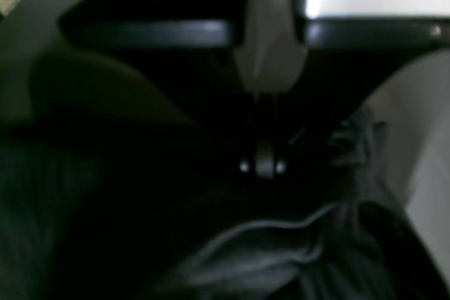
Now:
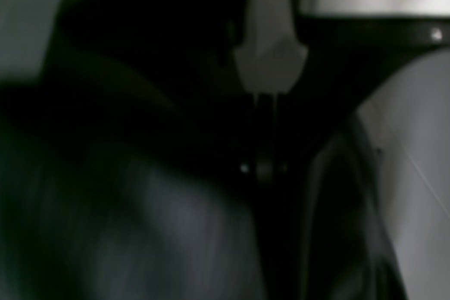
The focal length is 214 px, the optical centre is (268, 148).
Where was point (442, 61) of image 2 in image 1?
out of view
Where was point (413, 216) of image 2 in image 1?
[444, 226]
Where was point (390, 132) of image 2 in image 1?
[422, 144]
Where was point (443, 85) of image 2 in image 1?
out of view
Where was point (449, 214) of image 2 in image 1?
out of view
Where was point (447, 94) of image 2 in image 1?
out of view
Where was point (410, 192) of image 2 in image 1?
[442, 202]
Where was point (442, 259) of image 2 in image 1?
out of view
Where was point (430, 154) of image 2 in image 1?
out of view
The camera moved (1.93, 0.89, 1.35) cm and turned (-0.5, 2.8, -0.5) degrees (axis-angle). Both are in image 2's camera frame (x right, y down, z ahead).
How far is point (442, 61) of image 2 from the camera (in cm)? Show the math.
In image 1: out of view, so can't triangulate
Depth ~ 19.0 cm
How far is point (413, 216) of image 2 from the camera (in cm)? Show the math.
In image 1: (444, 226)
Lens distortion: too large to triangulate
Depth ~ 19.4 cm
